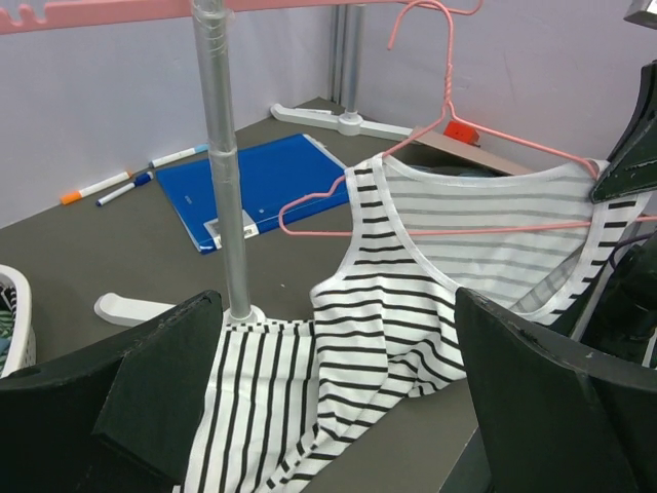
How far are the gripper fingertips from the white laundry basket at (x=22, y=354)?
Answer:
38.3 cm.
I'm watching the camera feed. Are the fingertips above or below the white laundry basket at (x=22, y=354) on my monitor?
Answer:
Above.
